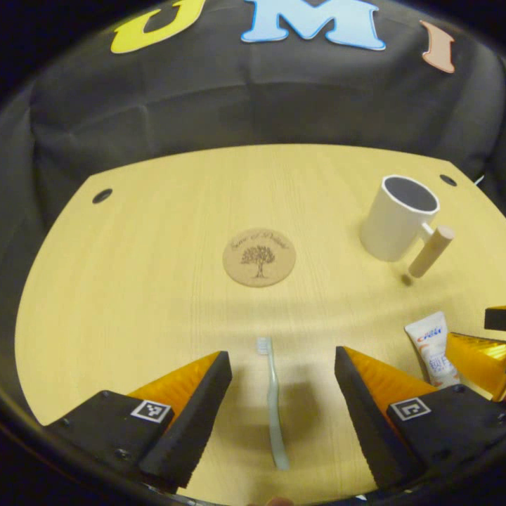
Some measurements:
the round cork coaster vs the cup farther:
the round cork coaster
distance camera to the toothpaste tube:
8.2 in
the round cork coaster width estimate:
3.7 in
